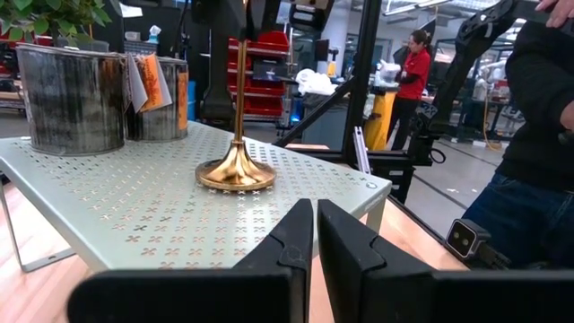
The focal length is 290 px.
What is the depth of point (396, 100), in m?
3.350
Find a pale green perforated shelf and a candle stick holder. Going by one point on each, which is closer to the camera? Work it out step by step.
Pale green perforated shelf: at (134, 215), depth ~ 17.8 cm
Candle stick holder: at (237, 170), depth ~ 23.8 cm
Comparison: 17.8 < 23.8
Closer to the camera: pale green perforated shelf
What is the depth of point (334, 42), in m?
4.598
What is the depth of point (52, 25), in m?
0.495
